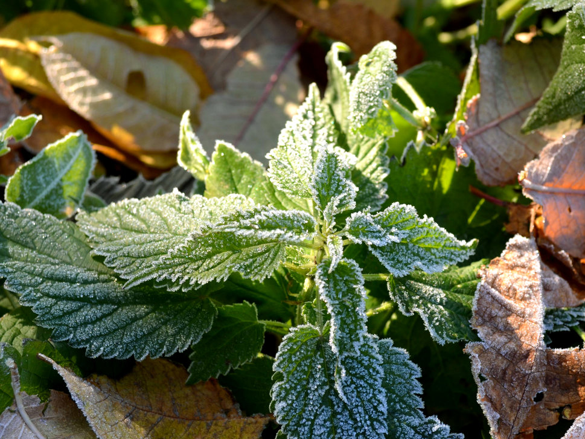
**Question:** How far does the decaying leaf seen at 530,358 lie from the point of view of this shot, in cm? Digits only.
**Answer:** 23.9

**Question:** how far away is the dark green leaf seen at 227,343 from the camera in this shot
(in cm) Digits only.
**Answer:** 24.4

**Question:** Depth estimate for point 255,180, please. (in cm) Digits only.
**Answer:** 25.7

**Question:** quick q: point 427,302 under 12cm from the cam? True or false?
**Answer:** False

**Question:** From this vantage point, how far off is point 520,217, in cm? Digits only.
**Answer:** 27.3

